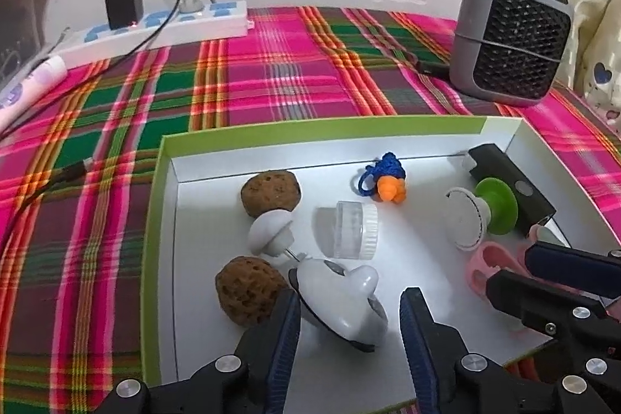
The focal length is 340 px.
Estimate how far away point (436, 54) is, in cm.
36.5
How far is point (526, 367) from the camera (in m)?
0.138
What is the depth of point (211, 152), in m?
0.172
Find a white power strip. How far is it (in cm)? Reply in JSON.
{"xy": [95, 43], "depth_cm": 26.7}
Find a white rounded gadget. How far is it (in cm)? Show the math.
Position in the image: (341, 300)
Edge pixels: (297, 264), (387, 323)
Size in pixels = √((387 - 297)² + (323 - 264)²) = 108 px
Physical size ≈ 4.1 cm
Depth = focal length · physical size / size in pixels = 340 · 4.1 / 108 = 12.9 cm
